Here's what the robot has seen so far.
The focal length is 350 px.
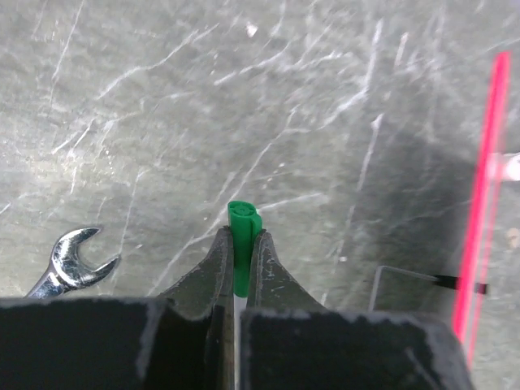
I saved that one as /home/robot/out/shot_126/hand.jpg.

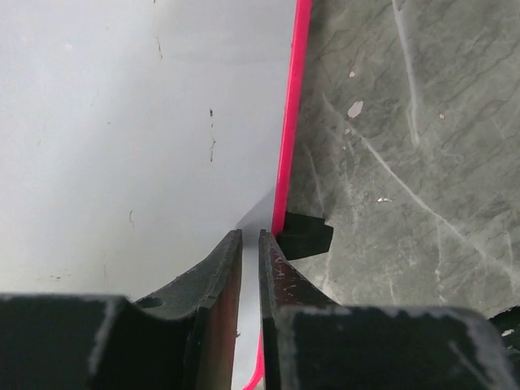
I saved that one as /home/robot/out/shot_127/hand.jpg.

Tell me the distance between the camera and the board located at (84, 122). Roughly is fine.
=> 17 cm
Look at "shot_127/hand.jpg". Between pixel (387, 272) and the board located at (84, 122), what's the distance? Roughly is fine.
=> 17 cm
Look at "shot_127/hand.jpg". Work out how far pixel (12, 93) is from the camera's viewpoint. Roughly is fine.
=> 17 cm
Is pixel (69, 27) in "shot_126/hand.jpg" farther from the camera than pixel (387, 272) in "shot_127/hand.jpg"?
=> yes
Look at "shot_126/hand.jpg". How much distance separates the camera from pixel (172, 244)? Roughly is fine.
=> 31 cm
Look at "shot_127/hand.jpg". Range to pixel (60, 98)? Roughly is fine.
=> 17 cm
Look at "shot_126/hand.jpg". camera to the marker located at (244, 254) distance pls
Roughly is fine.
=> 11 cm
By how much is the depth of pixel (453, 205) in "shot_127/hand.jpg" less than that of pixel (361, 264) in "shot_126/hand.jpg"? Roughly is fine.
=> 23 cm
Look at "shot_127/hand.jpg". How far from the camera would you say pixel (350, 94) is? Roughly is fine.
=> 16 cm
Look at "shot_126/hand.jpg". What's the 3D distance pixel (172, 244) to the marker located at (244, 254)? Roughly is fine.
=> 22 cm
